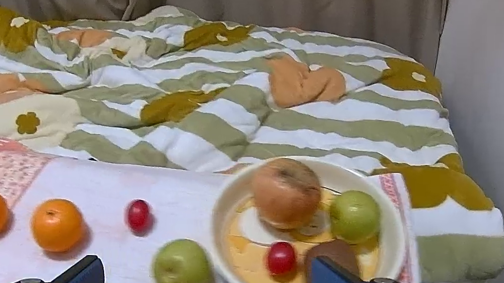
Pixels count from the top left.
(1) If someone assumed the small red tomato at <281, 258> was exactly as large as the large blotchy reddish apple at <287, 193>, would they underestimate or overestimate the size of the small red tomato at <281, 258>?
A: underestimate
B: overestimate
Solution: B
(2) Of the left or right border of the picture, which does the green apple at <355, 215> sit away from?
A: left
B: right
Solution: A
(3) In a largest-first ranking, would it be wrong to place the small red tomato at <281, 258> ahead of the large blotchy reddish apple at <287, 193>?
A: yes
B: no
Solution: A
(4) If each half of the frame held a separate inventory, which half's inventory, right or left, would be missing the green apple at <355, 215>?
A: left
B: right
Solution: A
